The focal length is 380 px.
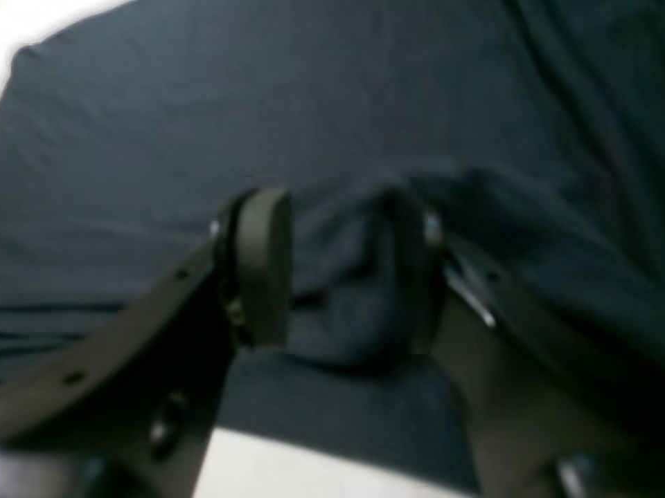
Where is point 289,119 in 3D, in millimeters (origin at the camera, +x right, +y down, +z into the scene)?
(-26, -78, 228)

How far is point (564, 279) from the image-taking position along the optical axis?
0.467ft

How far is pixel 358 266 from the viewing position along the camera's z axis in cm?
17.7

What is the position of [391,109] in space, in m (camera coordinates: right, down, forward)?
(0.031, -0.074, 0.200)

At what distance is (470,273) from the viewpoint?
80 millimetres

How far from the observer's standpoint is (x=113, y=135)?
300 mm

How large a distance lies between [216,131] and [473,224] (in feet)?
0.580

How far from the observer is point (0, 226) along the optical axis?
32.9 centimetres

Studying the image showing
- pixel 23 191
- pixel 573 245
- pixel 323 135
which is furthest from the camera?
pixel 23 191

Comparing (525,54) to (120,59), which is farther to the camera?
(120,59)

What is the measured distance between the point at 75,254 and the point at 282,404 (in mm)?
199

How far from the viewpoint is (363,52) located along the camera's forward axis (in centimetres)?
22.0

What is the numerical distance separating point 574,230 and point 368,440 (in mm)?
116

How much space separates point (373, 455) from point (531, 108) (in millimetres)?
163

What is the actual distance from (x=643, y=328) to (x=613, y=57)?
0.378 feet

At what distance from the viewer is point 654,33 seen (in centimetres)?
15.4

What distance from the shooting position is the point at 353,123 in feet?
0.682

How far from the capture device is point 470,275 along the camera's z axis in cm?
8.0

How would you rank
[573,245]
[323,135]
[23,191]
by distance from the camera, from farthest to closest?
[23,191] > [323,135] > [573,245]

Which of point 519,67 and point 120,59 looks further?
point 120,59

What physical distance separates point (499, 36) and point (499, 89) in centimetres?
3.2

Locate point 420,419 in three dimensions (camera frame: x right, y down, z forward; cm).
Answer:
(3.5, 6.7, 14.8)

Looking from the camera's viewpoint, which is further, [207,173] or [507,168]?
[207,173]
